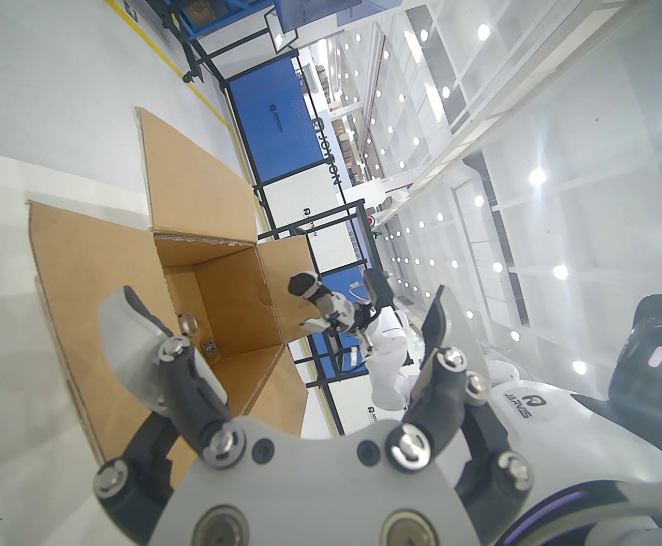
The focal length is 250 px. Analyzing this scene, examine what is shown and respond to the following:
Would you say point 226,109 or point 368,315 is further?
point 226,109

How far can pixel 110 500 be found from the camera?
0.06 metres

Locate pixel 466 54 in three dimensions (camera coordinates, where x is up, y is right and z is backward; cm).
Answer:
(349.0, 234.7, -359.3)

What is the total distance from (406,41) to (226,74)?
3.27m

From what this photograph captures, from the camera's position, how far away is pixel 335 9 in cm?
214.6

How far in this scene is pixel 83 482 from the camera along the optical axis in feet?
0.77

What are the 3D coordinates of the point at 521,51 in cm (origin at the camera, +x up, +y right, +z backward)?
(293.6, 266.0, -286.8)

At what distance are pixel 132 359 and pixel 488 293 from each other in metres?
5.94

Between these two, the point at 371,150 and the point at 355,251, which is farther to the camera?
the point at 371,150

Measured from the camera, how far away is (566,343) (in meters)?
3.54

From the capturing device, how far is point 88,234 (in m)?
0.15

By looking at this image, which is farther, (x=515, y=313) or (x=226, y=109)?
(x=515, y=313)

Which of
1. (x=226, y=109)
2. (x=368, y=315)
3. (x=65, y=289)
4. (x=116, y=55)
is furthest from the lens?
(x=226, y=109)

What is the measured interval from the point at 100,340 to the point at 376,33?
6.18 meters

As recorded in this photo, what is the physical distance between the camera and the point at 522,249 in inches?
156.18

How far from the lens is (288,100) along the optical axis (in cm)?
318.8

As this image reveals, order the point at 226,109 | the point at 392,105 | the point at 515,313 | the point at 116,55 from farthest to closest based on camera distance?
the point at 392,105 > the point at 515,313 > the point at 226,109 > the point at 116,55

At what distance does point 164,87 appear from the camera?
183.9cm

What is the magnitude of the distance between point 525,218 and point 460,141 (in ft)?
5.37

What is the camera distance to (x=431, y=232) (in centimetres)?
602.8

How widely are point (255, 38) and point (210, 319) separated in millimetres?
3584

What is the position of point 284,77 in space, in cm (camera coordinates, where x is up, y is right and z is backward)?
(263.1, -42.4, -315.8)

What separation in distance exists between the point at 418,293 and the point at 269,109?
547.1 centimetres
